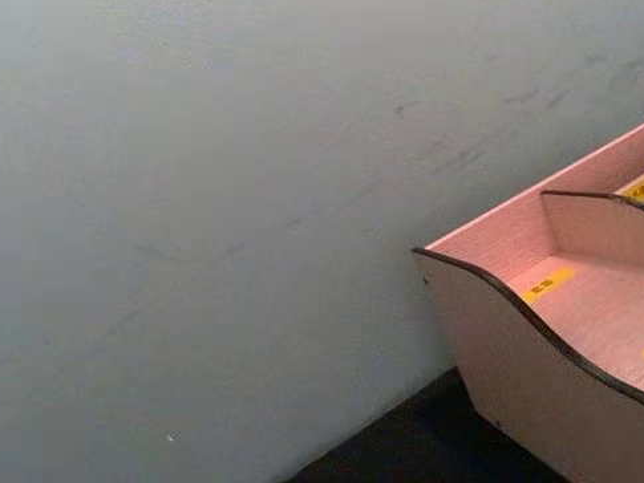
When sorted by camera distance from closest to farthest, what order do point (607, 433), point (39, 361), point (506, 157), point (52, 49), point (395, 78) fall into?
point (607, 433) → point (52, 49) → point (39, 361) → point (395, 78) → point (506, 157)

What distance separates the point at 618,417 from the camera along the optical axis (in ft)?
0.928

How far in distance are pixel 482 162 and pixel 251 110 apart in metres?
0.223

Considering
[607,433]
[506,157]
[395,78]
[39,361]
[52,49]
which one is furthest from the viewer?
[506,157]

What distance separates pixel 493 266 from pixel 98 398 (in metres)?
0.336

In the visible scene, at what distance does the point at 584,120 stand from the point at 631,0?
0.434ft

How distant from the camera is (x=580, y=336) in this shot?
14.47 inches

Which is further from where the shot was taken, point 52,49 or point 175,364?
point 175,364

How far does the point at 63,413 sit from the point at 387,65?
38.2cm

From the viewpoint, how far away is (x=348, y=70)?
43.0cm

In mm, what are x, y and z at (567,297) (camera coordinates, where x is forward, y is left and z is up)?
(402, -191, -44)

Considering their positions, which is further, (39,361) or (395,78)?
(395,78)

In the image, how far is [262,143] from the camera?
421 millimetres

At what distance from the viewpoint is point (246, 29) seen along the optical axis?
0.399 meters

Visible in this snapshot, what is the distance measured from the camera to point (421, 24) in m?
0.442

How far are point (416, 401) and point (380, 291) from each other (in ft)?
0.379

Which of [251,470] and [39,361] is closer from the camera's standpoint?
[39,361]

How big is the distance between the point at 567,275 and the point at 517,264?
0.041 m

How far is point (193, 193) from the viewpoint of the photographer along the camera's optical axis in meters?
0.412

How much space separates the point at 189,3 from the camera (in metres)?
0.383

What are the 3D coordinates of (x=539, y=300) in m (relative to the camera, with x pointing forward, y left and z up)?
(0.415, -0.174, -0.047)

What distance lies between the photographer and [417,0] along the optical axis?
0.436m

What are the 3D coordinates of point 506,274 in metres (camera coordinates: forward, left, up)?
(0.444, -0.158, -0.028)
